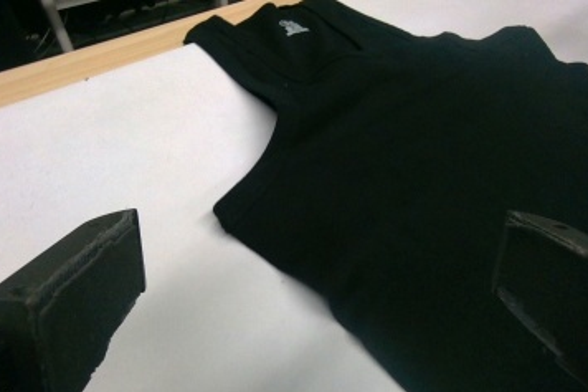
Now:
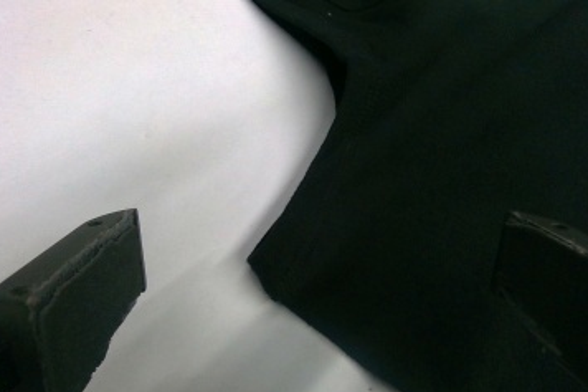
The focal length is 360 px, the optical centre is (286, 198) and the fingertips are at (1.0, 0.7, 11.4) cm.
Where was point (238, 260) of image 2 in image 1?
[203, 206]
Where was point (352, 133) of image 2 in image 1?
[284, 145]
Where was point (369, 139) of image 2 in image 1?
[297, 150]
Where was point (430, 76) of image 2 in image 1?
[351, 113]
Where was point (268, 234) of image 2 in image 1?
[226, 195]
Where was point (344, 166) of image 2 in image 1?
[277, 163]
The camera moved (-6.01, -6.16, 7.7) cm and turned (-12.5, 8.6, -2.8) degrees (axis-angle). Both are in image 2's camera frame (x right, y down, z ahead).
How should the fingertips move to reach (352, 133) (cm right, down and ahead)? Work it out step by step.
Match in image 1: (284, 145)
Lens distortion: small
With the camera's turn undone = (284, 145) rotated by (12.5, -8.6, 2.8) degrees = (232, 58)
Parallax in x = 232 - 352 = -120 px
Pixels from centre = 232 - 286 = -54 px
Depth = (focal length × move right - pixels from centre × move ahead) / parallax = (360 × (-6.01) - (-54) × 7.7) / (-120) = (-2163.6 - (-415.8)) / (-120) = -1747.8 / (-120) = 14.6 cm
Right of the camera = (x - centre x) × depth / focal length = (352 - 286) × 14.6 / 360 = 2.7 cm
Down from the camera = (y - centre y) × depth / focal length = (133 - 198) × 14.6 / 360 = -2.6 cm
Offset = (right, down, depth) - fingertips = (2.7, -2.6, 14.6) - (1.0, 0.7, 11.4) = (1.7, -3.3, 3.2) cm
Between the fingers? no
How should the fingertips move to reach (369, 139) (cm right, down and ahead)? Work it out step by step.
Match in image 1: (297, 150)
Lens distortion: small
With the camera's turn undone = (297, 150) rotated by (12.5, -8.6, 2.8) degrees = (246, 65)
Parallax in x = 246 - 369 = -123 px
Pixels from centre = 246 - 286 = -40 px
Depth = (focal length × move right - pixels from centre × move ahead) / parallax = (360 × (-6.01) - (-40) × 7.7) / (-123) = (-2163.6 - (-308)) / (-123) = -1855.6 / (-123) = 15.1 cm
Right of the camera = (x - centre x) × depth / focal length = (369 - 286) × 15.1 / 360 = 3.5 cm
Down from the camera = (y - centre y) × depth / focal length = (139 - 198) × 15.1 / 360 = -2.5 cm
Offset = (right, down, depth) - fingertips = (3.5, -2.5, 15.1) - (1.0, 0.7, 11.4) = (2.5, -3.2, 3.7) cm
Between the fingers? no
